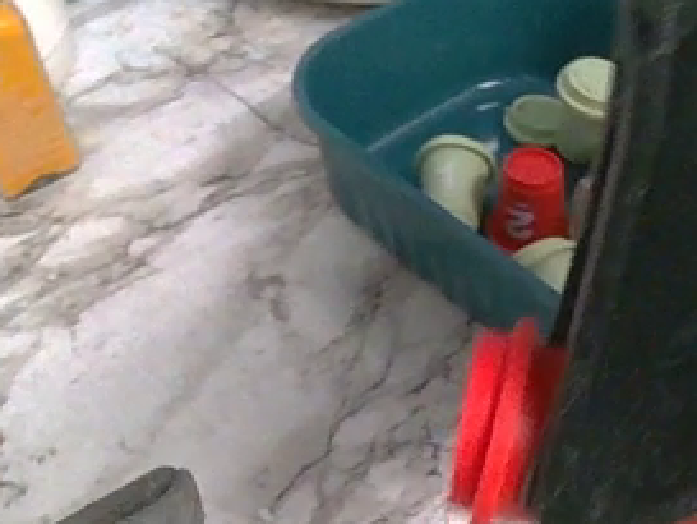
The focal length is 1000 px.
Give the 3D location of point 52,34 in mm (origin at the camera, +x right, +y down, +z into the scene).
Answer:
(-146, -112, 541)

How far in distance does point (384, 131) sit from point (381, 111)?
10mm

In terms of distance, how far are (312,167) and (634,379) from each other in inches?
14.73

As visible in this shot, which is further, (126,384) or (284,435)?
(126,384)

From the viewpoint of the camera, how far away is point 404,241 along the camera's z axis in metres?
0.421

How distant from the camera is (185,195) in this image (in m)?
0.493

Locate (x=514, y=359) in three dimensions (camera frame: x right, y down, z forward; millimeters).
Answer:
(26, 15, 155)

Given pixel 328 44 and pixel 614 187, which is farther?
pixel 328 44

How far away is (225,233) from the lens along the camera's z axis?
1.549ft

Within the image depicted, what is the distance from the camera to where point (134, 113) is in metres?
0.542

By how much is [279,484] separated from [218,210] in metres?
0.156

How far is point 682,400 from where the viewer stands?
5.31 inches

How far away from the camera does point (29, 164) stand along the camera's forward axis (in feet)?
1.627

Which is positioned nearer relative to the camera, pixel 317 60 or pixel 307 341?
pixel 307 341

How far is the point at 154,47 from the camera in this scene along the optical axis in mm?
584

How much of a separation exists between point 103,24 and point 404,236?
0.273 metres

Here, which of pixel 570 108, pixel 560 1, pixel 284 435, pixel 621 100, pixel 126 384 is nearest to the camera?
pixel 621 100

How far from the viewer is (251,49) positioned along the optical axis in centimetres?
57.5

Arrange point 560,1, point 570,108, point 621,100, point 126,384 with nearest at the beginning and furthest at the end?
point 621,100
point 126,384
point 570,108
point 560,1

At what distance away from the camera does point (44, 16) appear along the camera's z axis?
0.536m

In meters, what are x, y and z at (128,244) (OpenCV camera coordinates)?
(-0.098, -0.007, 0.474)

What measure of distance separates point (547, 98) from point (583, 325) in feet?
1.264

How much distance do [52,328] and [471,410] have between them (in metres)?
0.320
